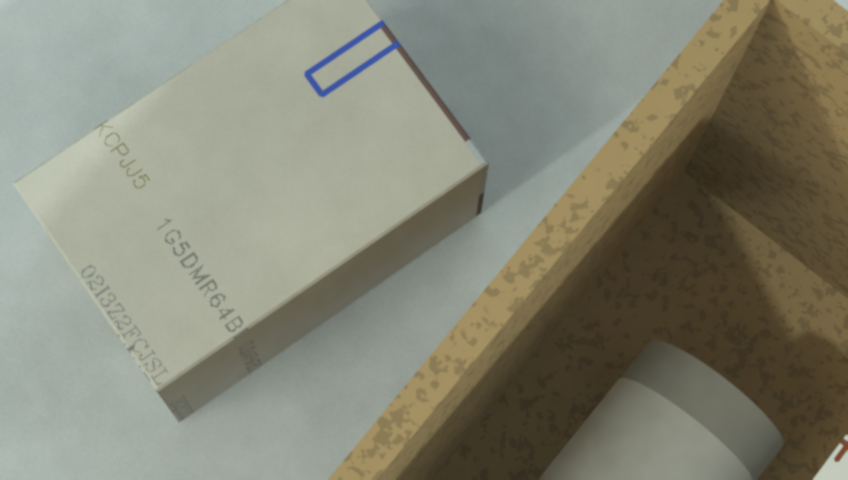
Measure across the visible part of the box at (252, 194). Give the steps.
Actual span ≈ 11.6 cm
Edges: (96, 302), (423, 76)
Apparent span = √((423 − 96)² + (302 − 76)²) = 397 px
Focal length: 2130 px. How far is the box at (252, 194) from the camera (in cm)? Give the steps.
Distance from the camera = focal length × actual span ÷ apparent span = 2130 × 11.6 ÷ 397 = 62.2 cm
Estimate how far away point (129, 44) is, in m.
0.693
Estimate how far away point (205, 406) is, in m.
0.666
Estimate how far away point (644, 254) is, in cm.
67.6
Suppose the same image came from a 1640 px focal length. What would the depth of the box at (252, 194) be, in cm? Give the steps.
Distance from the camera = focal length × actual span ÷ apparent span = 1640 × 11.6 ÷ 397 = 47.9 cm
